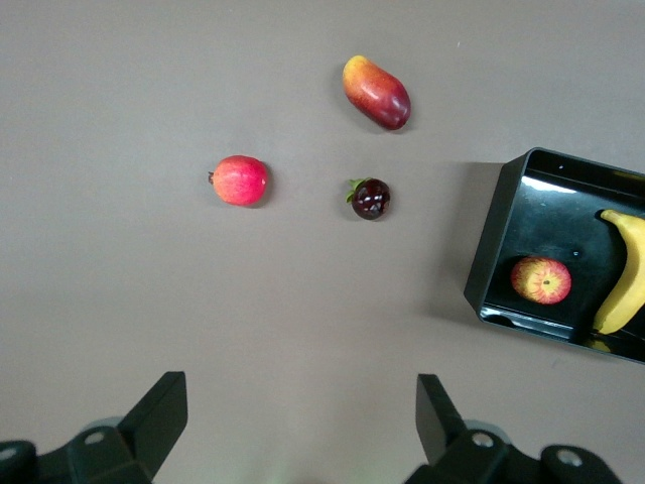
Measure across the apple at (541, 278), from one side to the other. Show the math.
Actual span ≈ 6.7 cm
Opposite edges: (534, 302), (548, 258)
Apparent span = sqrt((548 - 534)^2 + (302 - 258)^2) = 46 px
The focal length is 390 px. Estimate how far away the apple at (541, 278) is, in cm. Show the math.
Depth = focal length * actual span / apparent span = 390 * 6.7 / 46 = 56.8 cm
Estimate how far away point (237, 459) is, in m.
0.69
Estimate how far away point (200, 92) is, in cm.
61.1
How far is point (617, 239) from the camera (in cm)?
60.5
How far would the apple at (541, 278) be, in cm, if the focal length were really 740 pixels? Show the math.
Depth = focal length * actual span / apparent span = 740 * 6.7 / 46 = 107.8 cm
